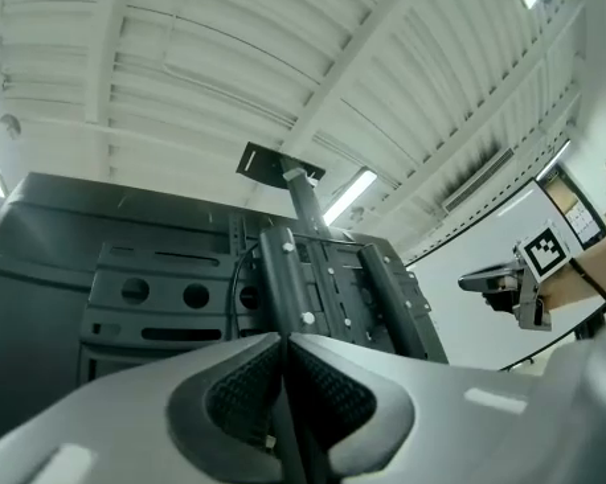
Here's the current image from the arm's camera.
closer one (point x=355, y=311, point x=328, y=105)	point x=355, y=311
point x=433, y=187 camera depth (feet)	8.8
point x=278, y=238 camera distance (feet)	0.8
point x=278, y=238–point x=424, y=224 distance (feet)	13.3
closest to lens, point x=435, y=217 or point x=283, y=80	point x=283, y=80
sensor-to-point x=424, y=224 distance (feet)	11.6
